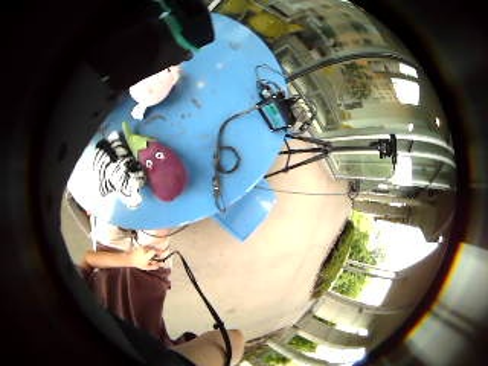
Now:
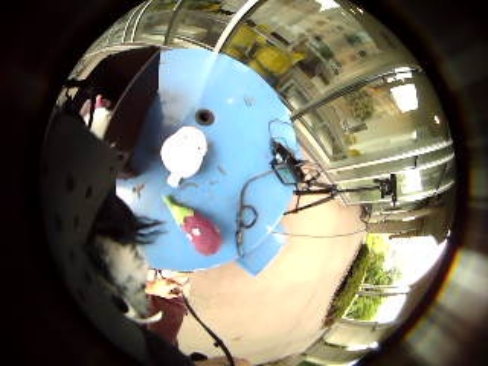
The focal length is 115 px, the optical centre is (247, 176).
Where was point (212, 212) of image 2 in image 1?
[183, 150]
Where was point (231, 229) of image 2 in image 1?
[206, 173]
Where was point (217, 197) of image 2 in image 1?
[189, 133]
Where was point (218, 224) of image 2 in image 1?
[190, 166]
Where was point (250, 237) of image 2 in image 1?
[231, 185]
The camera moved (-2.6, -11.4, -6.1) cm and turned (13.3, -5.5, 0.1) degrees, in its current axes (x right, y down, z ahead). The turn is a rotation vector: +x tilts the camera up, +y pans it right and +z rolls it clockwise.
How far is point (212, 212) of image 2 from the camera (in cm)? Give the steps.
In image 1: (183, 150)
Lens distortion: too large to triangulate
Depth by eye ≈ 34.2 cm
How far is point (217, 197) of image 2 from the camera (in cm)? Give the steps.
In image 1: (189, 133)
Lens distortion: too large to triangulate
Depth by eye ≈ 36.0 cm
